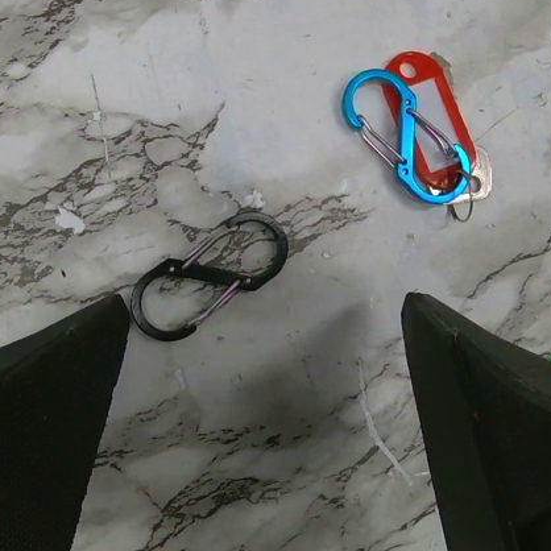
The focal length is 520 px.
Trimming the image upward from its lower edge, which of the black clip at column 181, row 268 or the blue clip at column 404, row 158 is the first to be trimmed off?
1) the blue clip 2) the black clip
2

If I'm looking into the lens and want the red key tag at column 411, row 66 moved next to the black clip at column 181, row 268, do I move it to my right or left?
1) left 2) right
2

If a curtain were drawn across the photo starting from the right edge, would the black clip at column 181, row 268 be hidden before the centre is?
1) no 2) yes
1

